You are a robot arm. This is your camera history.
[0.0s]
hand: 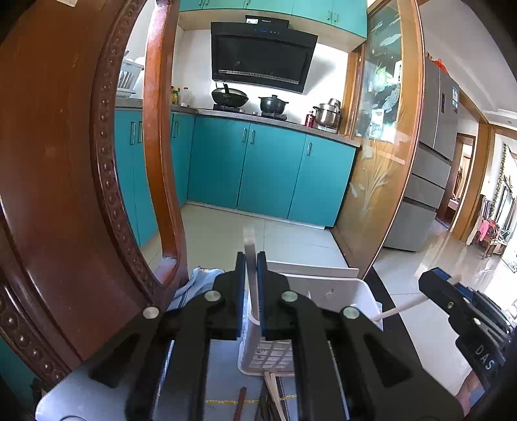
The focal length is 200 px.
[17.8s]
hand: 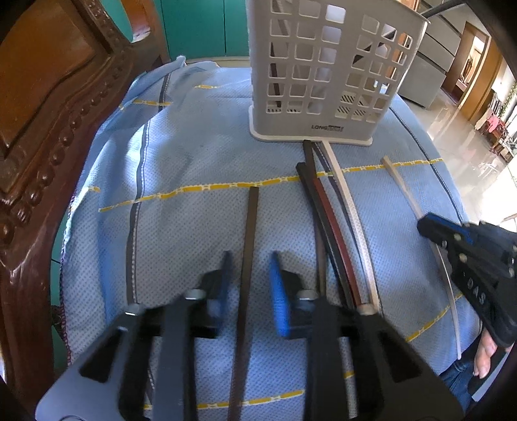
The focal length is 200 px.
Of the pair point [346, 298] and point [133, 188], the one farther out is point [133, 188].
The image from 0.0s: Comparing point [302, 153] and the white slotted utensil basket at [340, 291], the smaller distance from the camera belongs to the white slotted utensil basket at [340, 291].
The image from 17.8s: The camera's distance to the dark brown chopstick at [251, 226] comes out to 5.3 inches.
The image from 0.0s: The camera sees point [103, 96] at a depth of 4.4 inches.
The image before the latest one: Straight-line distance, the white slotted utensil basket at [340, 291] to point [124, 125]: 33.2 inches.
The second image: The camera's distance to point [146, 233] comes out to 5.0 inches.
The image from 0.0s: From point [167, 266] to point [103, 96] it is 9.7 inches.
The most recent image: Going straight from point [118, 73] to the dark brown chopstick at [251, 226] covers 6.8 inches.
